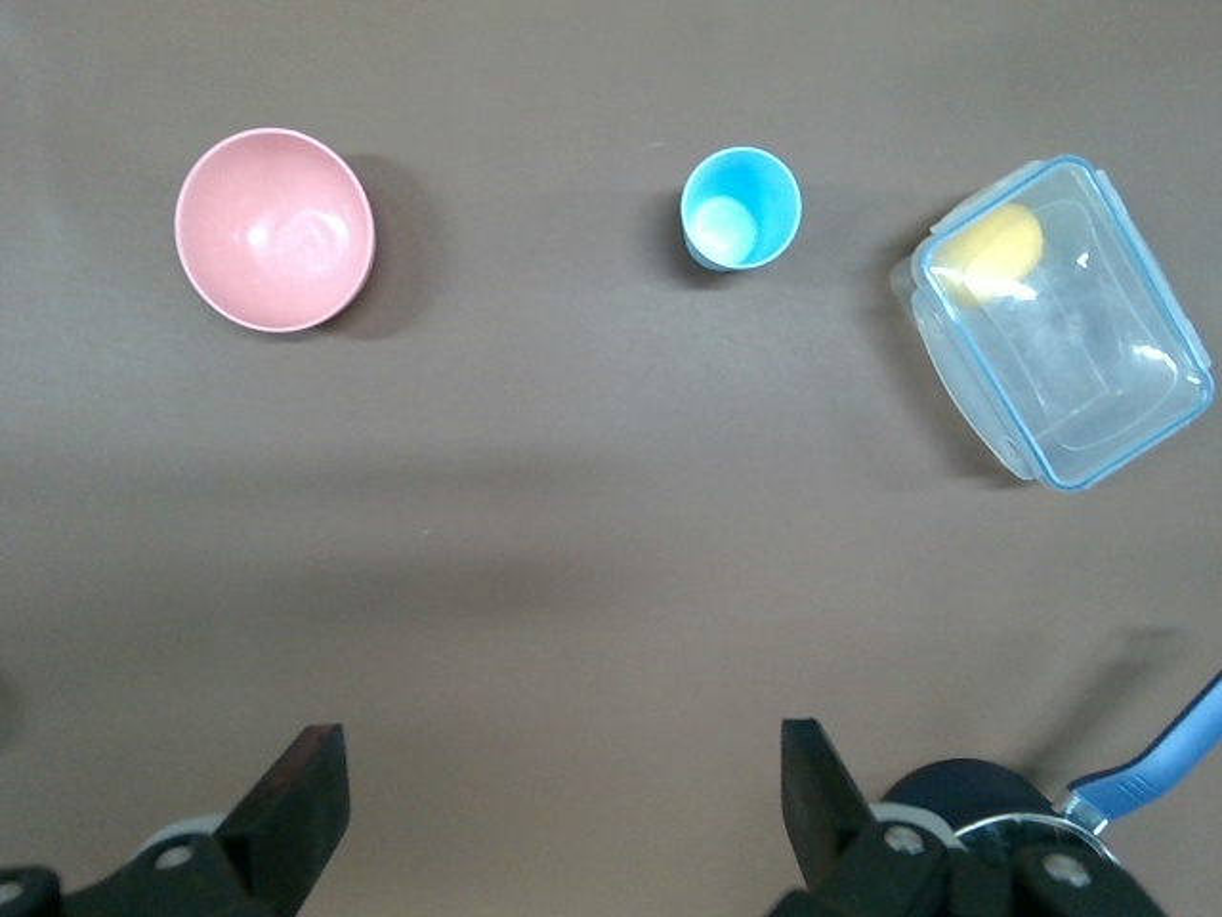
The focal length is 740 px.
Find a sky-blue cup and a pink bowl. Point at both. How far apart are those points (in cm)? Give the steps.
Sky-blue cup: pixel (739, 209), depth ≈ 54.5 cm
Pink bowl: pixel (273, 218), depth ≈ 54.2 cm
Offset across the image ≈ 34.4 cm
Depth offset = 54.5 - 54.2 = 0.3 cm
Distance = sqrt(offset across the image^2 + depth offset^2) = sqrt(34.4^2 + 0.3^2) = 34.4 cm
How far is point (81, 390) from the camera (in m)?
0.566
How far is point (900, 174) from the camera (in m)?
0.548
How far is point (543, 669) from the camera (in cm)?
59.0
